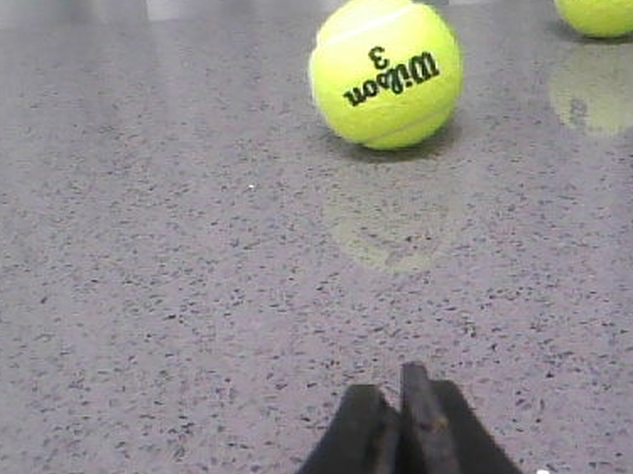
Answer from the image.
Give the depth of pixel <522, 287> relative to the camera. Give it in mm.
262
Compare the depth of pixel <230, 432> and pixel <44, 223>; which is closer to the camera?
pixel <230, 432>
Which sits in front relative to the camera, pixel <384, 297> or pixel <456, 75>?
pixel <384, 297>
